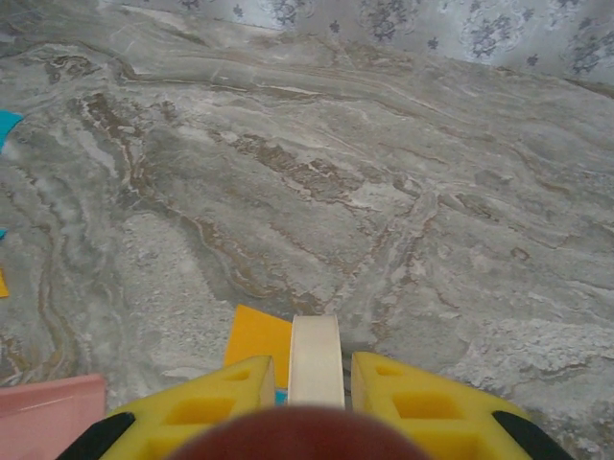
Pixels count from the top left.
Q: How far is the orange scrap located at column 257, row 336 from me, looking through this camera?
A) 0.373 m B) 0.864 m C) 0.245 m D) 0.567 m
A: C)
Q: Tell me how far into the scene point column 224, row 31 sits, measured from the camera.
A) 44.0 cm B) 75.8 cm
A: A)
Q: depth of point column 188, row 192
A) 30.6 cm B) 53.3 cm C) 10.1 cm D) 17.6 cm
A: A)
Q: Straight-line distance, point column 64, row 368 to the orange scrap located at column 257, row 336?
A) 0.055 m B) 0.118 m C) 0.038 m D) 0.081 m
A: B)
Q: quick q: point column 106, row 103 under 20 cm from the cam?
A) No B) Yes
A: A)
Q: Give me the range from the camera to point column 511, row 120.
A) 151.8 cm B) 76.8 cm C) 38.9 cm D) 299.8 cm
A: C)
